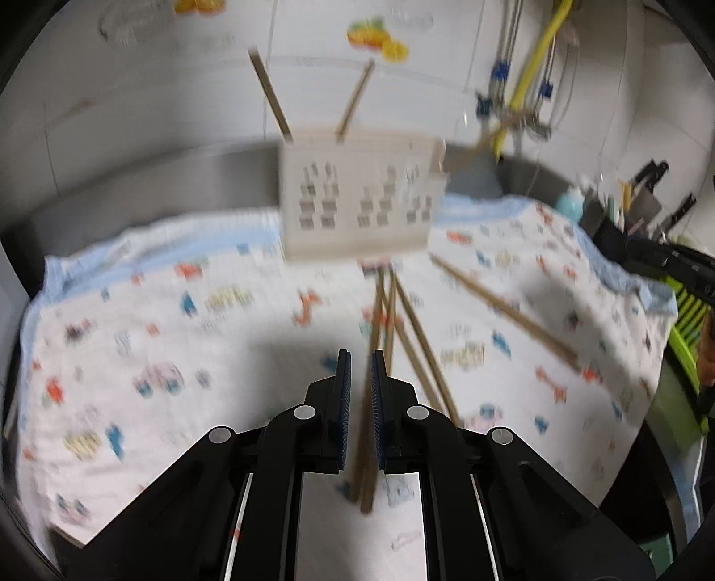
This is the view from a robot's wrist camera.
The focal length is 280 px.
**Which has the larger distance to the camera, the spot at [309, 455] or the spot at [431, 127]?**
the spot at [431, 127]

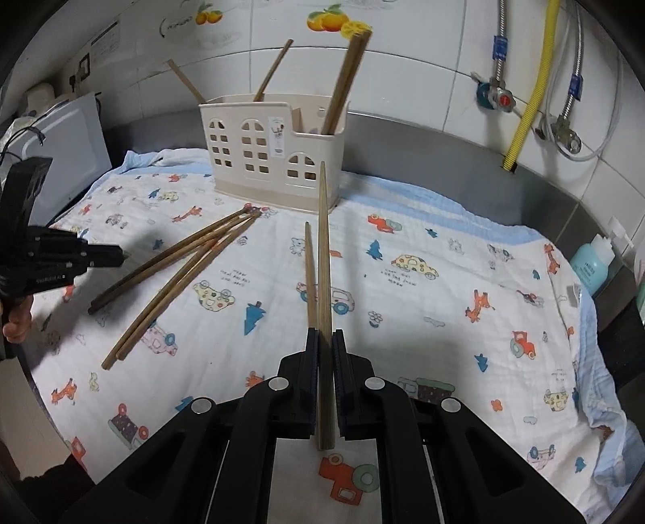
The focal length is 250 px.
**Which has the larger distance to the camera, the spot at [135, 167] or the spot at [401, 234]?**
the spot at [135, 167]

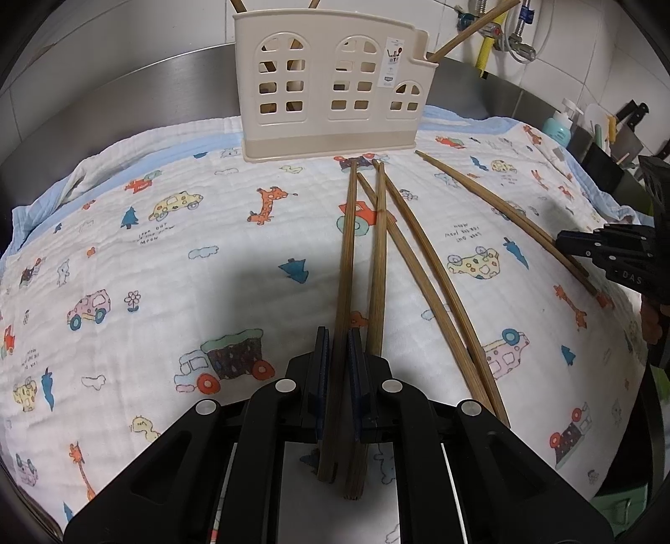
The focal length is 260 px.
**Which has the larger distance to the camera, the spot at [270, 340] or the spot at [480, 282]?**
the spot at [480, 282]

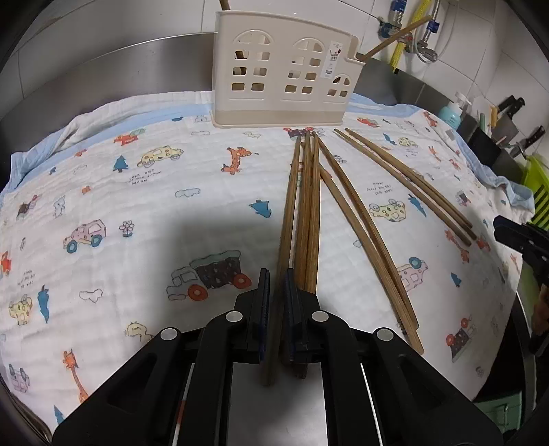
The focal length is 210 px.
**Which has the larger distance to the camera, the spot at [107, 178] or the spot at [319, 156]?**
the spot at [319, 156]

